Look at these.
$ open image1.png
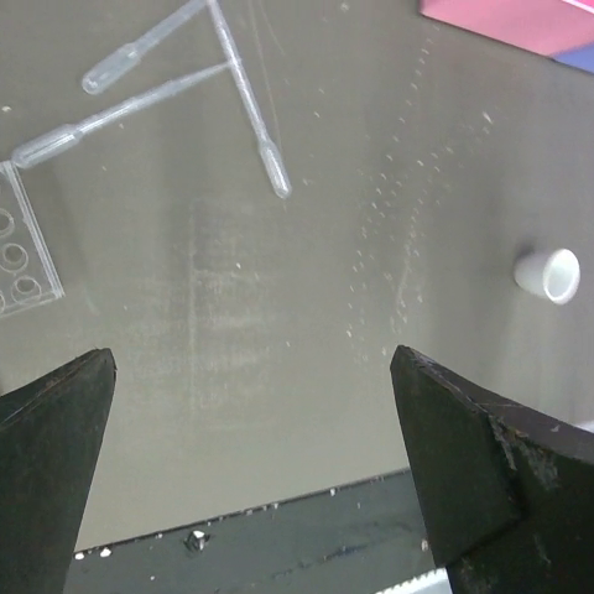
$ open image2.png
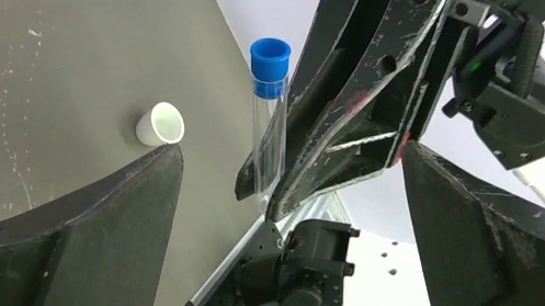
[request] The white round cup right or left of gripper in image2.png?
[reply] left
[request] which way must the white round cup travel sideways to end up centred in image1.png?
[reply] left
